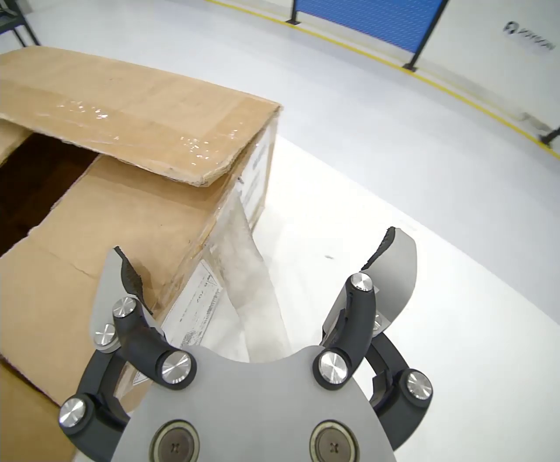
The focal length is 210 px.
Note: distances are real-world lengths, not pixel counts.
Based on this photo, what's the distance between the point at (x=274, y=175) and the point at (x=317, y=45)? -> 2536 mm
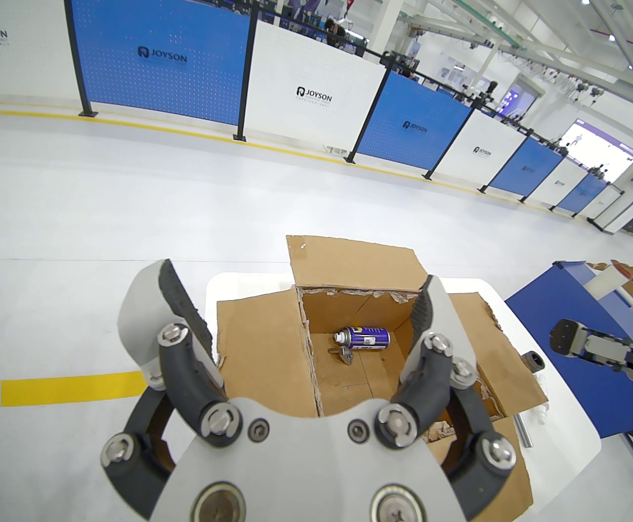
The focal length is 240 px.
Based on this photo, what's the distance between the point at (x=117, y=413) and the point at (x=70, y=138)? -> 2234 mm
